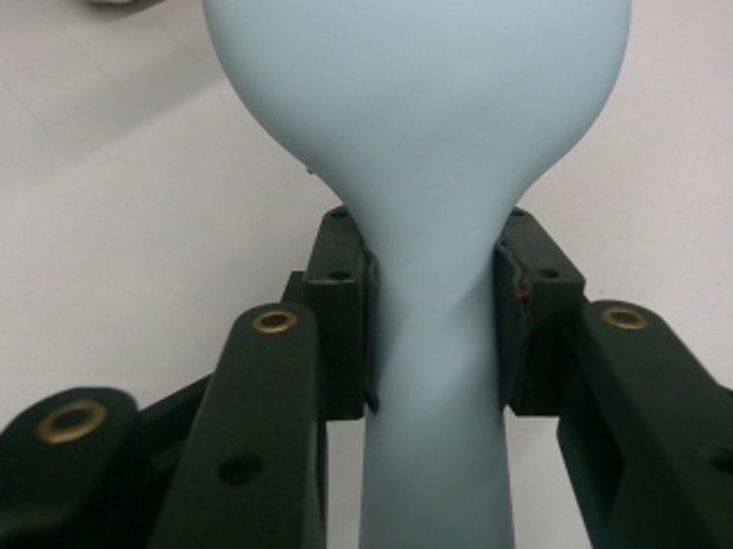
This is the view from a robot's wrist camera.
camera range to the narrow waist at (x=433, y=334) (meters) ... 0.086
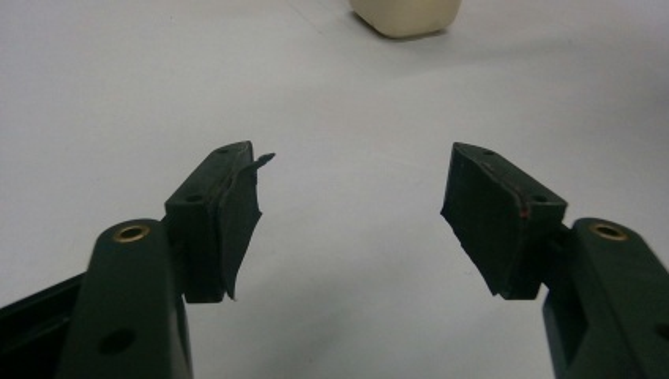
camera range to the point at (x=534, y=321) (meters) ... 0.136
